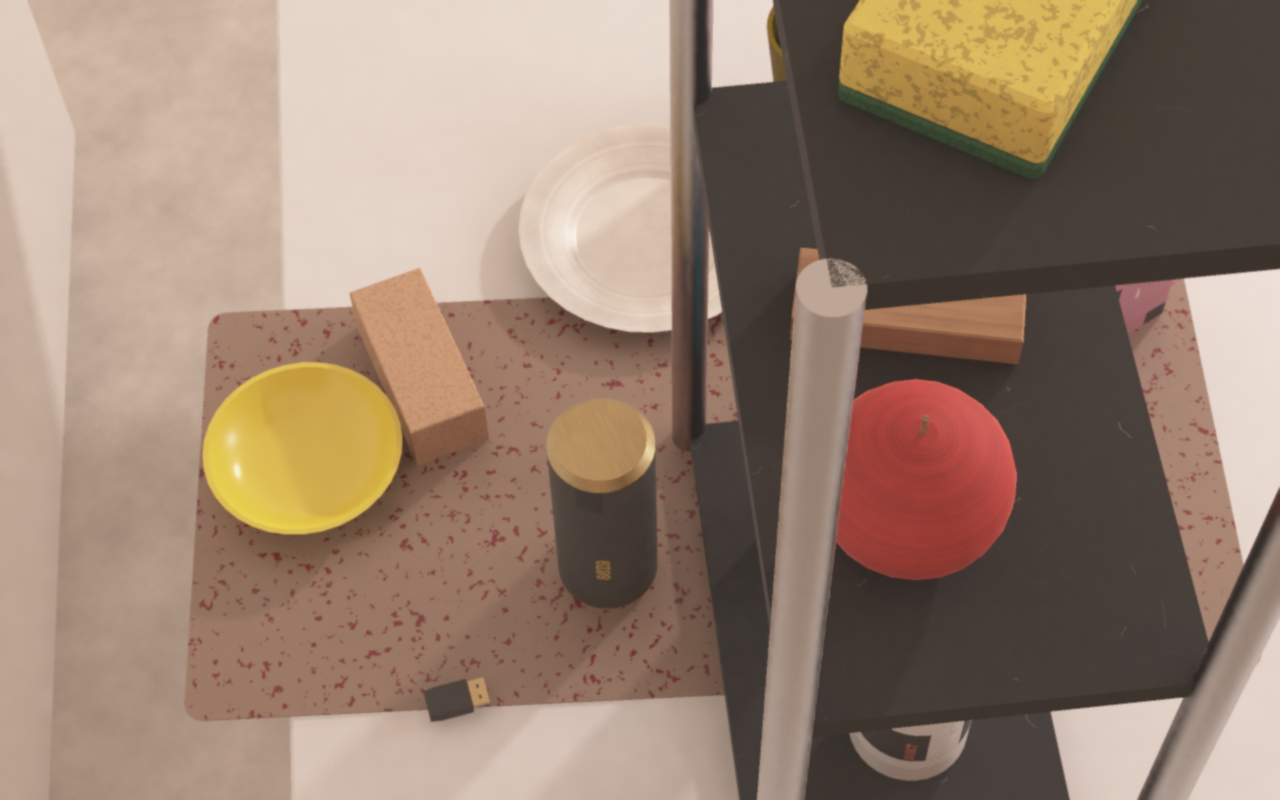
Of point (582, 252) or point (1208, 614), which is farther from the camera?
point (582, 252)

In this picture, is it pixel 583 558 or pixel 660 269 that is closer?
pixel 583 558

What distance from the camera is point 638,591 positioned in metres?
1.199

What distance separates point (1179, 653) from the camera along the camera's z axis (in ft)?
2.824

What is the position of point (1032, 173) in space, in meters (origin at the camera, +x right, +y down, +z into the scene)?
(0.106, -0.061, 0.616)

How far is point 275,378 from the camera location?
49.71 inches

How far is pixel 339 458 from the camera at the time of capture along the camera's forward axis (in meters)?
1.254

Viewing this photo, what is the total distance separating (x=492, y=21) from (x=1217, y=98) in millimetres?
844

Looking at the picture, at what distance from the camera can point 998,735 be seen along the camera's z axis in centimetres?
115.4

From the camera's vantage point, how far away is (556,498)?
1.128 metres

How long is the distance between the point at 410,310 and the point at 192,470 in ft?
2.503

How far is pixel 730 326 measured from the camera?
37.04 inches

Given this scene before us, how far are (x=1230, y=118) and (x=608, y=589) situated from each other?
2.000ft

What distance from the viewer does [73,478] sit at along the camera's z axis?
197.3cm

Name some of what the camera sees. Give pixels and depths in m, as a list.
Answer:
- plug (455, 698): 1.173 m
- can (604, 501): 1.104 m

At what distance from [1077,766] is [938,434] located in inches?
15.27

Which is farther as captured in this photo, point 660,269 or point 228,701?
point 660,269

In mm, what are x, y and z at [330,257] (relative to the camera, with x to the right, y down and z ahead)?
(-180, -83, 1332)
